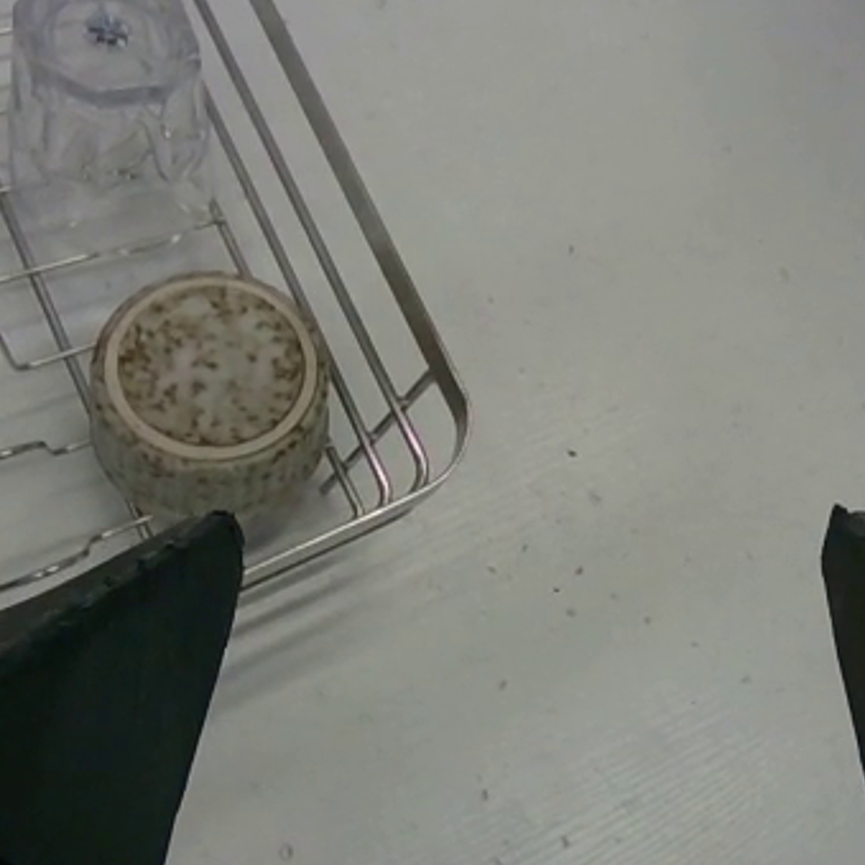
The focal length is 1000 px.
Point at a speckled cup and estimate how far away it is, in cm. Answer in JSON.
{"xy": [207, 366], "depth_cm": 28.5}
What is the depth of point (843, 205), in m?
0.47
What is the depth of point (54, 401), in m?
0.33
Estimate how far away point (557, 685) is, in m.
0.35
